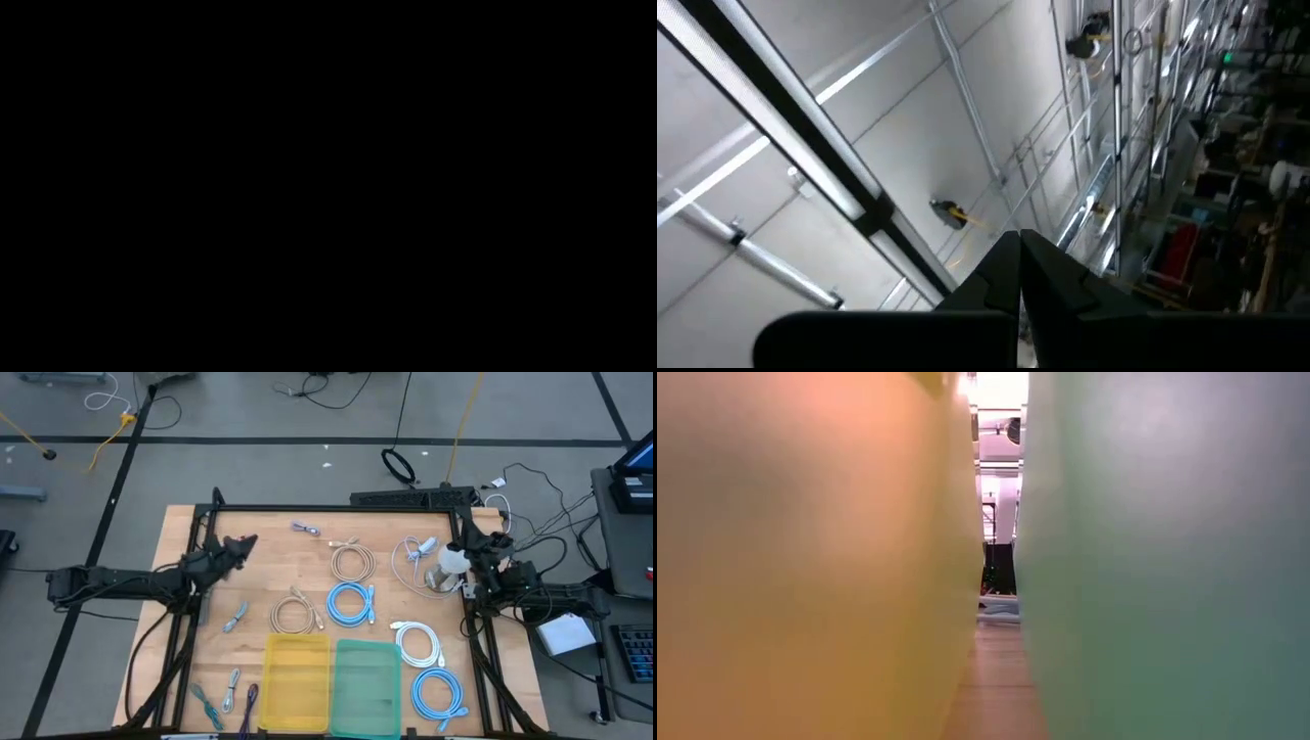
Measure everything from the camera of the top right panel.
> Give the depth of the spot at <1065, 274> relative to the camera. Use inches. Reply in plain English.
The spot at <1065, 274> appears at a camera distance of 2.8 inches.
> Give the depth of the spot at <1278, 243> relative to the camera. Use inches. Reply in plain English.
The spot at <1278, 243> appears at a camera distance of 94.7 inches.
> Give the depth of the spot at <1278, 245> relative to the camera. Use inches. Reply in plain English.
The spot at <1278, 245> appears at a camera distance of 94.6 inches.
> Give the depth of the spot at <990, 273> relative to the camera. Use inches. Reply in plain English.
The spot at <990, 273> appears at a camera distance of 2.8 inches.
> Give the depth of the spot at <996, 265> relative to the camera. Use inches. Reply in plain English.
The spot at <996, 265> appears at a camera distance of 3.0 inches.
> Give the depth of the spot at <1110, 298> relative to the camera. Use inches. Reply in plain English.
The spot at <1110, 298> appears at a camera distance of 2.4 inches.
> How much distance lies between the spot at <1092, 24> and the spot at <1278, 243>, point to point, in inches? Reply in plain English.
Taking depth into account, the spot at <1092, 24> and the spot at <1278, 243> are 83.0 inches apart.
